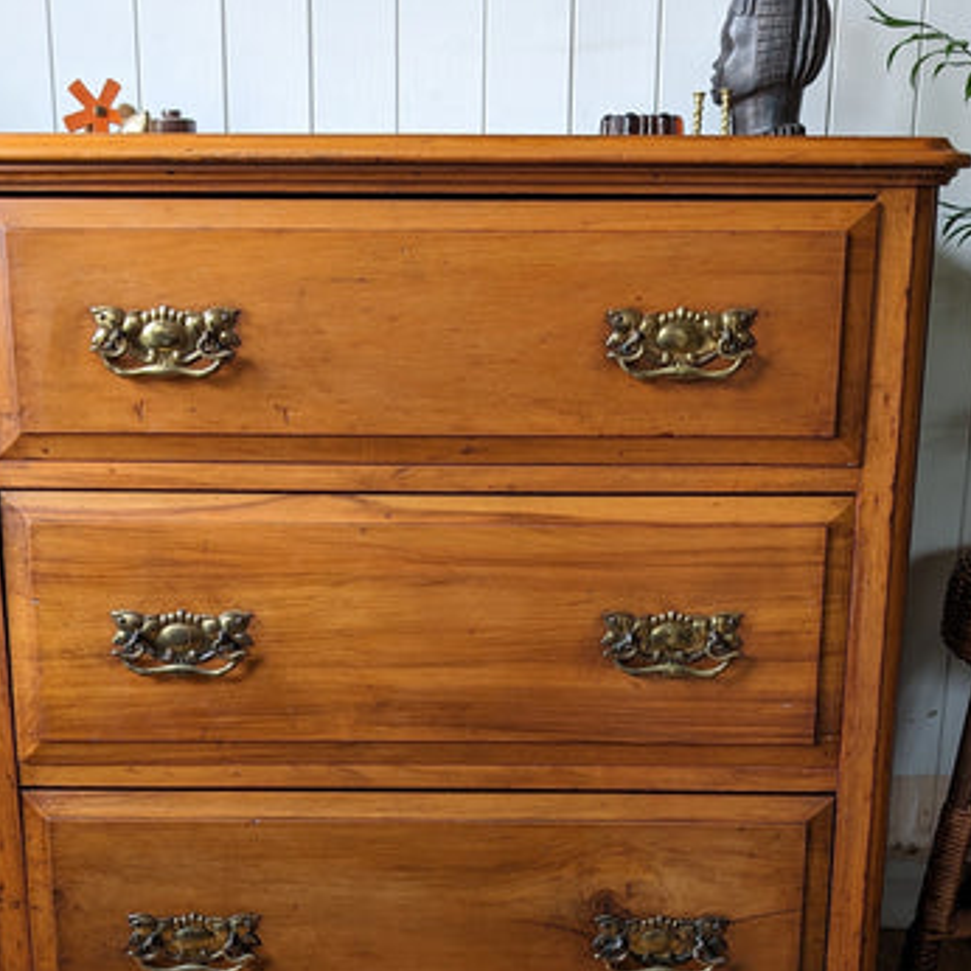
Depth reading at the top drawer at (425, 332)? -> roughly 6.5ft
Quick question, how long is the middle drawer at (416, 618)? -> roughly 2.5ft
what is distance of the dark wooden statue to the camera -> roughly 7.0ft
